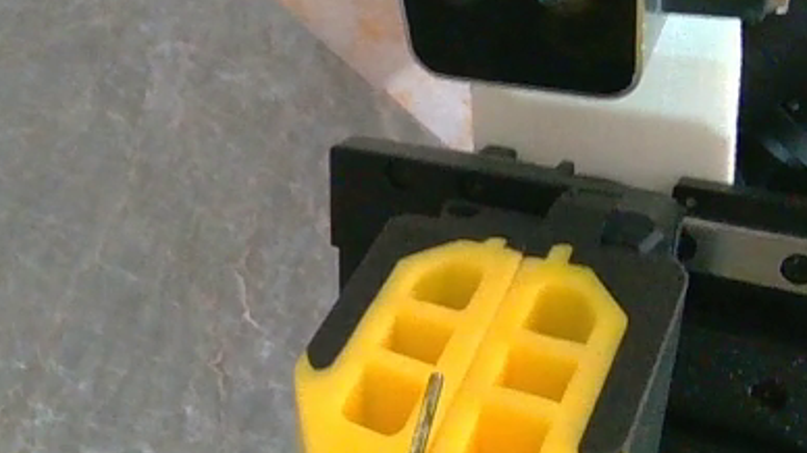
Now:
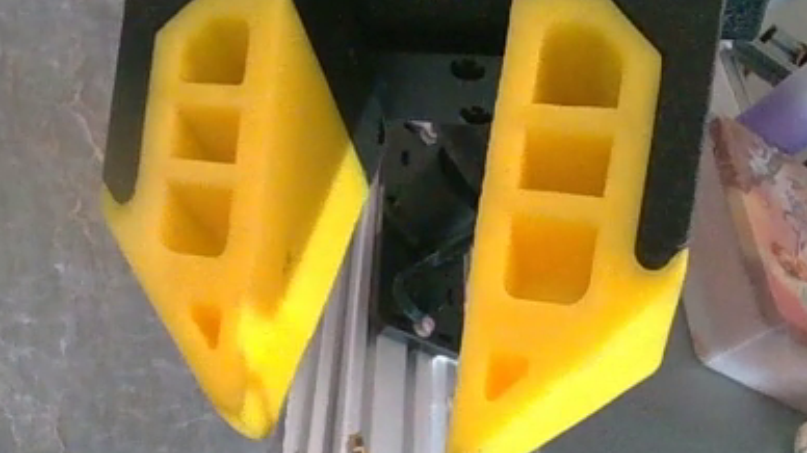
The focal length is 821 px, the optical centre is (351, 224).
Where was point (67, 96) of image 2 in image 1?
[234, 258]
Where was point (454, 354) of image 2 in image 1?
out of view
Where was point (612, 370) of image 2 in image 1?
moved
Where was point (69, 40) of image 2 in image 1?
[249, 210]
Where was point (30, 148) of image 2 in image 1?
[192, 295]
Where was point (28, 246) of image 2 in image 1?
[167, 382]
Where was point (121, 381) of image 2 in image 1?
out of view
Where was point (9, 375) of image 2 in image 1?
out of view
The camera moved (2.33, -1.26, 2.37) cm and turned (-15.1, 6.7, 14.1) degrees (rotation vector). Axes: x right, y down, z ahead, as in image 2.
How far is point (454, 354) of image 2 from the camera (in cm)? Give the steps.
In image 1: out of view, so can't triangulate
Estimated depth ≈ 53.2 cm
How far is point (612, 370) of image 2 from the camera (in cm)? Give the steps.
In image 1: it moved, so can't triangulate
Estimated depth ≈ 10.5 cm
